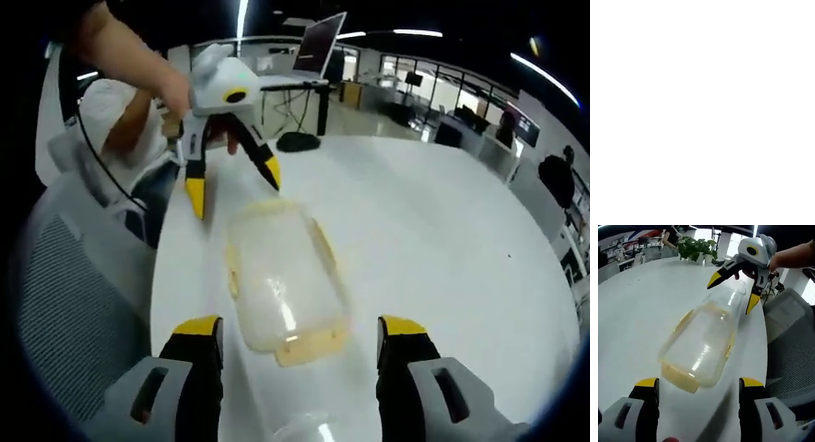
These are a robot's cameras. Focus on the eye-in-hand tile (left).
Input: I want to know how far the spot at [322, 141] is from the camera. (in centimetres) Leave out the unit.
Output: 46.9
Input: depth of the container @ [287, 286]
(in centimetres) Leave out the unit.
Output: 19.4
Input: Which one's further back, the spot at [401, 323] or the spot at [384, 140]?
Output: spot at [384, 140]
Input: Please identify which of the spot at [172, 350] and the spot at [378, 166] is nearest the camera.
Output: spot at [172, 350]
Input: How far away does the spot at [174, 282] sit from the point where this was shot, in centimetres? Leave out the unit.
Output: 18.5
